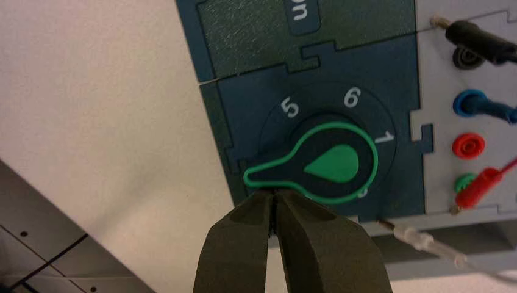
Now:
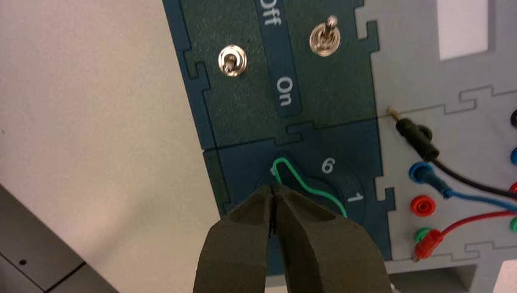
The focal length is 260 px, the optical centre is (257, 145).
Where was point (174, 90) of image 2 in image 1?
[168, 33]
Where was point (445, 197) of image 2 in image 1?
[511, 122]
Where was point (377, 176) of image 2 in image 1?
[412, 110]
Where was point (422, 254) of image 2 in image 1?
[466, 204]
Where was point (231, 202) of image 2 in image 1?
[234, 146]
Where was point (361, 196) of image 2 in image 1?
[391, 136]
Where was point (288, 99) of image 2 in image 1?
[303, 11]
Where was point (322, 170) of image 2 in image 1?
[344, 103]
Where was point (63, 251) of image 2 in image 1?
[65, 222]
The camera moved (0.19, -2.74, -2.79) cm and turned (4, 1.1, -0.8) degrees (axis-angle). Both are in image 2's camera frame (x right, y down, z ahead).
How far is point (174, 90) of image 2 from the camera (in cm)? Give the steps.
Same point in image 1: (168, 33)
Lens distortion: small
Without the rotation = (168, 33) rotated by (-4, -1.1, 0.8) degrees = (166, 52)
Parallax in y = 52 - 90 = -38 px
Pixels from centre = 52 - 145 = -93 px
Depth = (focal length * move down - pixels from centre * move ahead) / parallax = (260 * (-2.74) - (-93) * (-2.79)) / (-38) = (-712.4 - 259.47) / (-38) = -971.87 / (-38) = 25.6 cm
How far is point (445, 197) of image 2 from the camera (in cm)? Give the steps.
Same point in image 1: (511, 122)
Lens distortion: small
Without the rotation = (511, 122) rotated by (-4, -1.1, 0.8) degrees = (501, 144)
Parallax in x = 501 - 445 = 56 px
Pixels from centre = 501 - 257 = 244 px
Depth = (focal length * move right - pixels from centre * move ahead) / parallax = (260 * 0.19 - 244 * (-2.79)) / 56 = (49.4 - (-680.76)) / 56 = 730.16 / 56 = 13.0 cm
